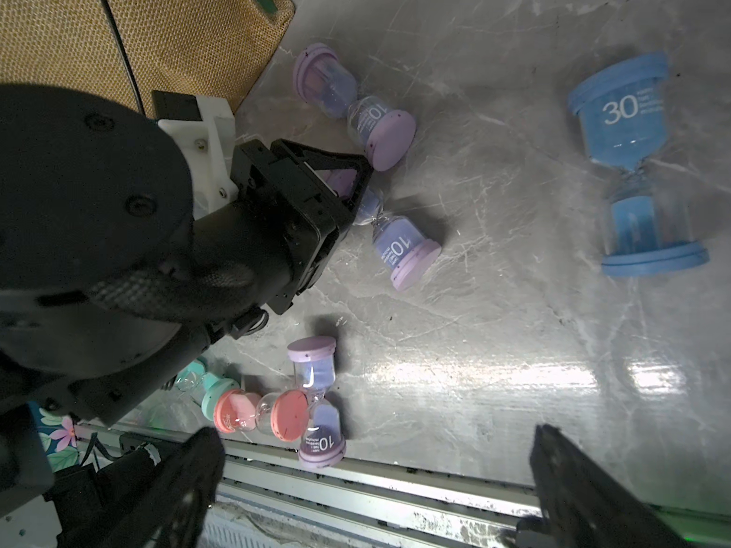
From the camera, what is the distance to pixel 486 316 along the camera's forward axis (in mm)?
235

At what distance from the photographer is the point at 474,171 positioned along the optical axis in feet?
0.747

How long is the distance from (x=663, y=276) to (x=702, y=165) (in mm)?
59

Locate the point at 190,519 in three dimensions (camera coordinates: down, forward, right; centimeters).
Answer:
(6.3, 8.9, -4.8)

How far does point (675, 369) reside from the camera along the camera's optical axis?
0.609ft

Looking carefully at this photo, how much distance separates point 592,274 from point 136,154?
237 mm

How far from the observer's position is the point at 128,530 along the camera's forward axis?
6.9cm

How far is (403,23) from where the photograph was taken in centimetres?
24.1

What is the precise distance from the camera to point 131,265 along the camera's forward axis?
0.222 ft

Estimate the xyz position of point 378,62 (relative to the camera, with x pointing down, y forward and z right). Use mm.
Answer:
(-162, 255, 11)

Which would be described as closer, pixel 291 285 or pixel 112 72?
pixel 291 285

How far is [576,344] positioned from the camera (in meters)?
0.209

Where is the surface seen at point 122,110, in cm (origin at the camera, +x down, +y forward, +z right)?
(-4.3, 8.8, -6.8)

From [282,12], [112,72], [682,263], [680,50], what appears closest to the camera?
[682,263]

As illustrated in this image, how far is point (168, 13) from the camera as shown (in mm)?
231

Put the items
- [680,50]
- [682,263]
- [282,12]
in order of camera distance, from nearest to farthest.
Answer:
1. [682,263]
2. [680,50]
3. [282,12]

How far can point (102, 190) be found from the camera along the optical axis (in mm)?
73

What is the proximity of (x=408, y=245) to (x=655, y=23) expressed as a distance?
18.0 centimetres

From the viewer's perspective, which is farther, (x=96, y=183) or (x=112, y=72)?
(x=112, y=72)

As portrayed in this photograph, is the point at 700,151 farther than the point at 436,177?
No

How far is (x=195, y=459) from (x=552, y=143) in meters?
0.240

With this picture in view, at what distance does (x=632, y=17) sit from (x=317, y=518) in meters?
0.457

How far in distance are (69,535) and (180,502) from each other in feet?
1.463
